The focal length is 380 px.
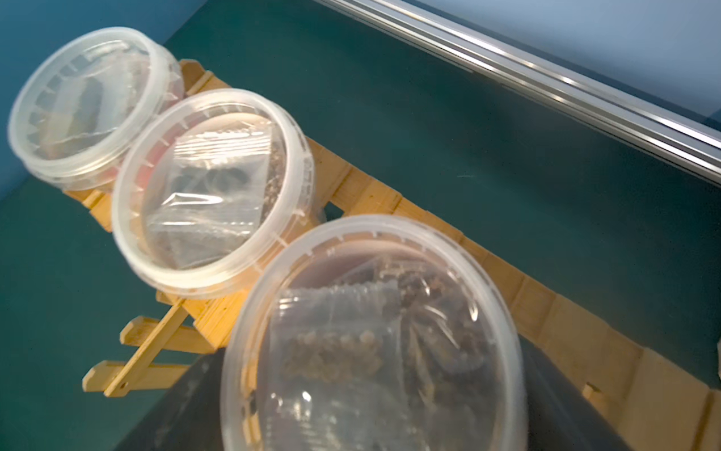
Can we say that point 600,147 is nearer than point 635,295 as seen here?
No

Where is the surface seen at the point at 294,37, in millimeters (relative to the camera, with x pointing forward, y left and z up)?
(599, 110, 295)

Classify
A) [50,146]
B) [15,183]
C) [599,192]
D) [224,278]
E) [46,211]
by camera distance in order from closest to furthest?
1. [224,278]
2. [50,146]
3. [599,192]
4. [46,211]
5. [15,183]

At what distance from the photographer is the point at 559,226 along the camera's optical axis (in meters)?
0.444

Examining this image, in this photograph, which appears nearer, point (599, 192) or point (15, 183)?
point (599, 192)

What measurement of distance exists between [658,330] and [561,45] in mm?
293

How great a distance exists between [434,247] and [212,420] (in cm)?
6.4

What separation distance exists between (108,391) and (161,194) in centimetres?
25.6

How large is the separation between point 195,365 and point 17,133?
131 mm

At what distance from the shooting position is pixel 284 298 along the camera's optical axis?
0.326 ft

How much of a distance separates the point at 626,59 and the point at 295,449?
46.2cm

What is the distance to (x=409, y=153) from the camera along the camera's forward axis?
1.642ft

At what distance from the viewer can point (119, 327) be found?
1.623 feet

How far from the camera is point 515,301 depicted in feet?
0.542

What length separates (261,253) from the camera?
12.0 cm

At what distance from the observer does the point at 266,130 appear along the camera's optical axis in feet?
0.429

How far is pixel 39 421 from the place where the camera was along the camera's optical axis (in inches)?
18.70

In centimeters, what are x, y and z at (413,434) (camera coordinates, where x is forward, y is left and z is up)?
(8.7, -1.1, -3.9)

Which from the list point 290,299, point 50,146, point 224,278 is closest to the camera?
point 290,299

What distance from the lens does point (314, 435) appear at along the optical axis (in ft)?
0.293

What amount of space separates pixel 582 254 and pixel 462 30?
0.928 ft

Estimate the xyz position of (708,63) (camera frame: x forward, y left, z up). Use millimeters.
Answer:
(336, -321, 139)

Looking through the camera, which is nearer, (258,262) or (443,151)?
(258,262)
